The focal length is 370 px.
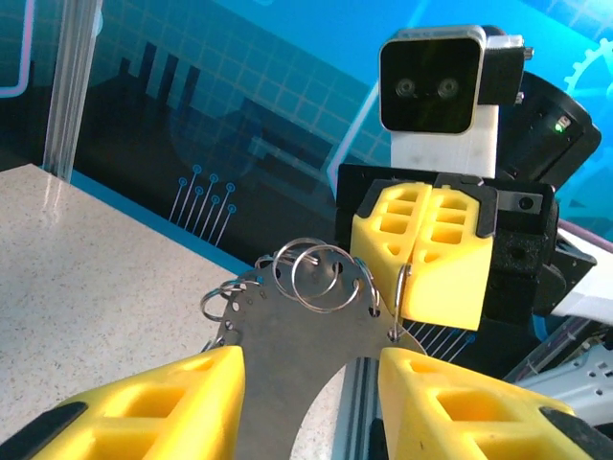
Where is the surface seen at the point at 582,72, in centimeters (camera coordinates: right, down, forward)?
(39.2, -22.2, 52.3)

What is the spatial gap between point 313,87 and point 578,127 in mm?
448

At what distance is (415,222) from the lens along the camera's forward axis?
13.6 cm

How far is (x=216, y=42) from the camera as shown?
614 mm

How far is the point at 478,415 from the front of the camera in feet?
0.232

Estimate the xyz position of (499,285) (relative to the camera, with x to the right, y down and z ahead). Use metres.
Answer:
(0.091, 0.026, 0.175)

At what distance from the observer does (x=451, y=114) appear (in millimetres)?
167

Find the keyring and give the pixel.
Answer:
[330,309]

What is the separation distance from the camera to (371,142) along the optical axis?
62.6cm

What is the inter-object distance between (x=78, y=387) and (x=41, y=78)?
1.734 feet

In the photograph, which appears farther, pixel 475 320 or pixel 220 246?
pixel 220 246

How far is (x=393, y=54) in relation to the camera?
0.530 ft

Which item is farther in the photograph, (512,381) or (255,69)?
(512,381)

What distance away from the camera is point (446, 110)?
6.57 inches

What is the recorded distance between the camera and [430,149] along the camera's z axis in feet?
0.603

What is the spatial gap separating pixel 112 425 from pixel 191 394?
0.043 ft

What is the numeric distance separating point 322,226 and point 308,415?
0.324 meters

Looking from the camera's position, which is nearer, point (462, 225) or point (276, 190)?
point (462, 225)
